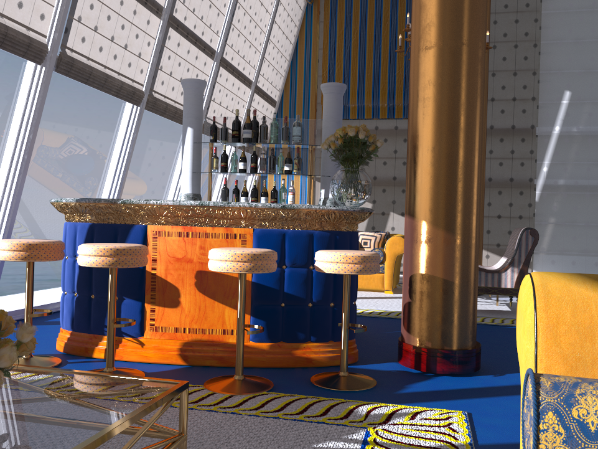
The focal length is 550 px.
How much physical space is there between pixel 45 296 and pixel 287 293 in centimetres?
563

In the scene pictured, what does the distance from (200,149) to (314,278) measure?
77.0 inches

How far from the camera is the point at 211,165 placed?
4.82 meters

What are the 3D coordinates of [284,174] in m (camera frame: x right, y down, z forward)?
(-0.12, -0.43, 4.72)

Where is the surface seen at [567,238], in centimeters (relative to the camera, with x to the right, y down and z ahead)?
(442, 23, 903)

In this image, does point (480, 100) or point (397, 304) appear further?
point (397, 304)

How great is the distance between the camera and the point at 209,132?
4.96 meters

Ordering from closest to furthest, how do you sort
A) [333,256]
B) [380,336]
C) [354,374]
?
[333,256] < [354,374] < [380,336]

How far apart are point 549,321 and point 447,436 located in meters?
1.40

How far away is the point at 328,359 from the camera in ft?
12.0

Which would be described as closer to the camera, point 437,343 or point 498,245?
point 437,343

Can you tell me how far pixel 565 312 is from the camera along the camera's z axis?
125cm

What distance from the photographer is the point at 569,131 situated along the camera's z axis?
9035mm

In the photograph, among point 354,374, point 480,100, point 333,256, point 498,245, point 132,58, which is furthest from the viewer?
point 498,245

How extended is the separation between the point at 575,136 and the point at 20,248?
8.58 metres

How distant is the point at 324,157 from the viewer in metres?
4.90

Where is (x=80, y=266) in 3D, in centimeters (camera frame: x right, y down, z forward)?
(-148, 29, 376)

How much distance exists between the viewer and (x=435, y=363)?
3.49 meters

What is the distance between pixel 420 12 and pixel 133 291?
264cm

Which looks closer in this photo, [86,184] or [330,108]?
[330,108]

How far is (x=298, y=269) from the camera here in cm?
362

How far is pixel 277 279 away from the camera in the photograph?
3589mm

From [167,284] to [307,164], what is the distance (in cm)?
185
